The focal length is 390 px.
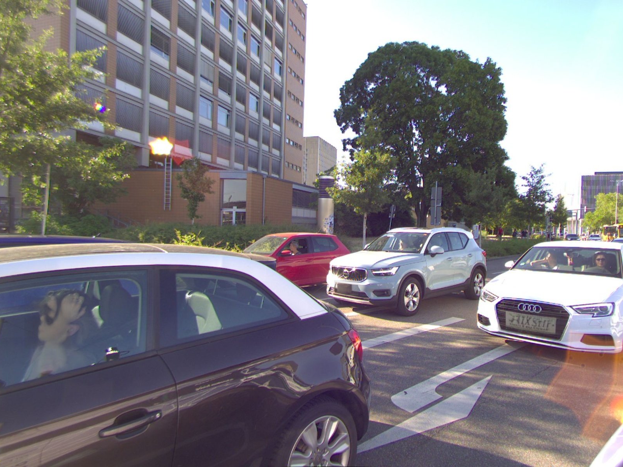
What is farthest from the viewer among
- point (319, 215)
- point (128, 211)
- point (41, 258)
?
point (128, 211)

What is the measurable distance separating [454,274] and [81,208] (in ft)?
86.5

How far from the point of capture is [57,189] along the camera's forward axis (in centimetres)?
2582

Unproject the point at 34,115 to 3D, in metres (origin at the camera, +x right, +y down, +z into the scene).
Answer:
(-5.64, -2.31, 8.09)

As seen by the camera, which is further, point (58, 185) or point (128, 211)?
point (128, 211)

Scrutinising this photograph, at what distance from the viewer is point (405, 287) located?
6.90 meters

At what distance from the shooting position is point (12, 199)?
24.9 m

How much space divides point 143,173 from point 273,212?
10.1 metres

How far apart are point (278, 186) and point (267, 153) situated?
25.5m

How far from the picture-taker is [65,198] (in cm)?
2531

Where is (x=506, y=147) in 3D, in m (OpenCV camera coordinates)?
(17.10, -7.25, 33.02)

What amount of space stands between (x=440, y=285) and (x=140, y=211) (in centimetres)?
2707

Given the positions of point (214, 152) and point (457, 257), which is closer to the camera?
point (457, 257)

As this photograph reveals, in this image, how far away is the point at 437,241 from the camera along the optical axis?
837 cm

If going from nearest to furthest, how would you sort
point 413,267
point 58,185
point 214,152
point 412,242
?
point 413,267, point 412,242, point 58,185, point 214,152

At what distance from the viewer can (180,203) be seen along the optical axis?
28.9 m

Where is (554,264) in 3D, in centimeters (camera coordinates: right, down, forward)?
(416, 51, 645)

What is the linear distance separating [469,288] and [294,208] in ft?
85.5

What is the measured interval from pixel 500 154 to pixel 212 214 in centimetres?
2440

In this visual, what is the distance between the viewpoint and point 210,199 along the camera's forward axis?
2822cm

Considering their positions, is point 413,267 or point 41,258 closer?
point 41,258

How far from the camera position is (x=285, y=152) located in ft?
198

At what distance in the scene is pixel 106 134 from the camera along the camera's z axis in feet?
99.0
